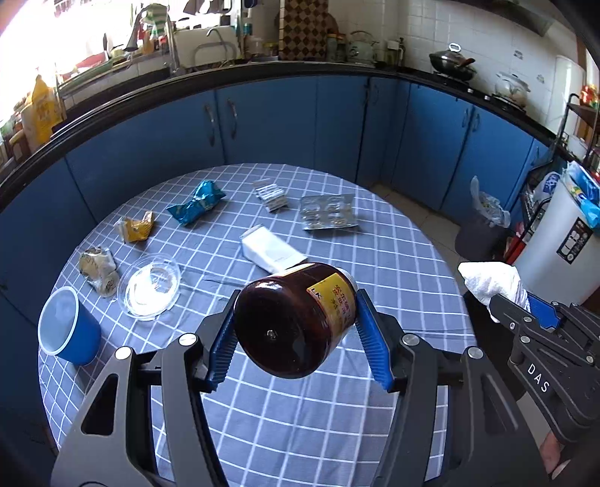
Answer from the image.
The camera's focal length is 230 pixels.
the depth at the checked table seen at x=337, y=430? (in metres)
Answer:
Close to 0.135 metres.
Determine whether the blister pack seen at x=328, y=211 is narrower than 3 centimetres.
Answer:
No
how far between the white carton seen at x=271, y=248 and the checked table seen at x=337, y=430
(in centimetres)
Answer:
Best guess: 17.9 centimetres.
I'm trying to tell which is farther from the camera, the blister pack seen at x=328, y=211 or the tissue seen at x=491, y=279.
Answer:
The blister pack is further away.
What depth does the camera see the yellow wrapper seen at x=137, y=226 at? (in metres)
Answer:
Roughly 0.271 metres.
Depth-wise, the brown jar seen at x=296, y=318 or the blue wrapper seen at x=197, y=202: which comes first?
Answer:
The brown jar is closer.
